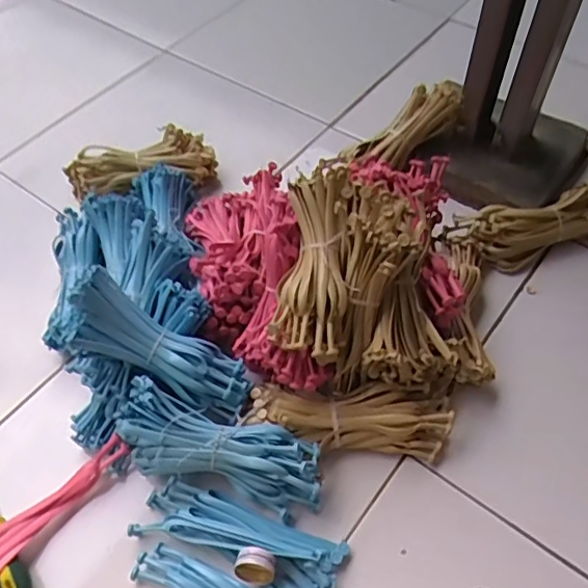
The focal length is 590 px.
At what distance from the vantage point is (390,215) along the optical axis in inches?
23.95

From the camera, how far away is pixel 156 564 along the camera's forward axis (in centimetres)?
58.9

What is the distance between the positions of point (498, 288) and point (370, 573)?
383 millimetres

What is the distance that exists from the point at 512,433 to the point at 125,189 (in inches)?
24.34

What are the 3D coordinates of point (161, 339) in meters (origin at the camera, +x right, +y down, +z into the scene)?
(-0.142, 0.048, 0.636)

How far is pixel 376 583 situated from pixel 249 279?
0.342m

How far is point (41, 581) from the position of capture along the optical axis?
60.0cm

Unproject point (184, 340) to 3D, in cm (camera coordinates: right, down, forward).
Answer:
(-11.9, 5.0, 64.4)

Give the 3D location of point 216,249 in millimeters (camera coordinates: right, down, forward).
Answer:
(-93, -53, 712)

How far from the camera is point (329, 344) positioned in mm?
598

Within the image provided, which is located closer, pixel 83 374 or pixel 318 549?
pixel 318 549

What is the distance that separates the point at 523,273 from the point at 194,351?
16.83 inches

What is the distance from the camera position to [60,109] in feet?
4.579

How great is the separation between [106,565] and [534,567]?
428 mm

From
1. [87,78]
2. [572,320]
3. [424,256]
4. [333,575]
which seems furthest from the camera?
[87,78]

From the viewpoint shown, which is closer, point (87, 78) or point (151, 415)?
point (151, 415)

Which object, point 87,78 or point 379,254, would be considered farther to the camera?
point 87,78

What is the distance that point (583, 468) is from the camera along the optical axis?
2.140ft

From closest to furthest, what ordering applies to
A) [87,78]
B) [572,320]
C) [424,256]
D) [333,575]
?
[333,575] → [424,256] → [572,320] → [87,78]

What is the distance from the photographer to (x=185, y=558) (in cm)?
59.1

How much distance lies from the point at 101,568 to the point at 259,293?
0.331 meters

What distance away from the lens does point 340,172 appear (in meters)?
0.627

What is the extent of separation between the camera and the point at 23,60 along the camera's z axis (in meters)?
1.334
